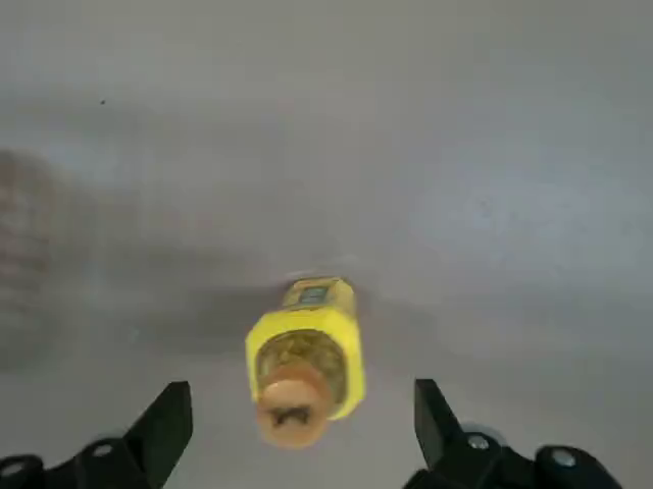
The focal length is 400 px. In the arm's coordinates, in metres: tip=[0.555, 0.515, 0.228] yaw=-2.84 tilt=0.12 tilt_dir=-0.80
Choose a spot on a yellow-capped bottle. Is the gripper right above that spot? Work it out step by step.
Yellow-capped bottle: pixel (304, 359)
Where the gripper would land: (316, 351)
Gap right in the picture ≈ -0.005 m
Gap up in the picture ≈ -0.003 m
Picture right, in the arm's axes = (cos(yaw), sin(yaw)) = (cos(-2.84), sin(-2.84)) = (-0.955, -0.297)
Picture up, in the arm's axes = (-sin(yaw), cos(yaw)) = (0.297, -0.955)
Move = gap right × picture right + gap up × picture up = -0.005 × (-0.955, -0.297) + (-0.003) × (0.297, -0.955) = (0.004, 0.004) m
Target = tip + move = (0.555, 0.515) + (0.004, 0.004) = (0.559, 0.519) m
Length of the move = √(0.004² + 0.004²) = 0.006 m
Lined up (within 0.02 m)? 0.006 < 0.02, so yes
